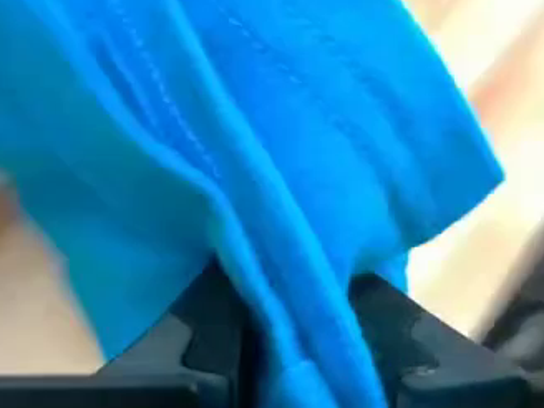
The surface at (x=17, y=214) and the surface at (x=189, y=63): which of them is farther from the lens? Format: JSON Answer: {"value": "surface at (x=17, y=214)"}
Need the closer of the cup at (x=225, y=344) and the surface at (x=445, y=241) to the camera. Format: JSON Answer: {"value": null}
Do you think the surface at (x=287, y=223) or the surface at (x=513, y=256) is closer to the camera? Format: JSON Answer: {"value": "surface at (x=287, y=223)"}
